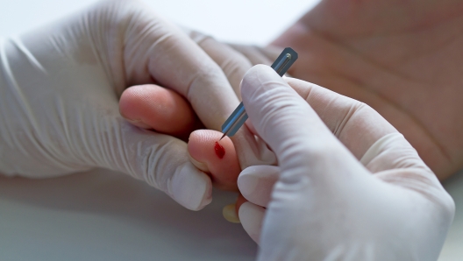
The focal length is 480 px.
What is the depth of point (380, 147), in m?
0.143
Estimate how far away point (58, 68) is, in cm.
18.9
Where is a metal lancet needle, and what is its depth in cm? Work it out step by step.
Location: (240, 108)
Opposite edges: (220, 138), (293, 50)
Apparent size = sqrt((293 - 220)^2 + (138 - 50)^2) = 114 px
Actual size: about 3.8 cm
Distance = focal length * actual size / apparent size = 480 * 3.8 / 114 = 16.0 cm
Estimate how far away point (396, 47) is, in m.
0.226
